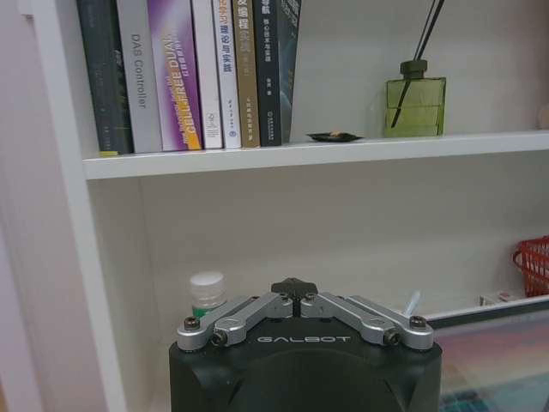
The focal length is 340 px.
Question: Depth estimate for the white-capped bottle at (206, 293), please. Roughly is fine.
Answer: 35 cm.

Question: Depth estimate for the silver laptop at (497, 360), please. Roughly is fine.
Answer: 29 cm.

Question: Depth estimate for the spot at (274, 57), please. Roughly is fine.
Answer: 34 cm.

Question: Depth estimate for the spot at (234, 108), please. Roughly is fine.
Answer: 34 cm.

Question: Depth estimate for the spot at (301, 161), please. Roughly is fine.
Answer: 32 cm.

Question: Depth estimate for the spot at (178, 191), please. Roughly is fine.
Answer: 51 cm.

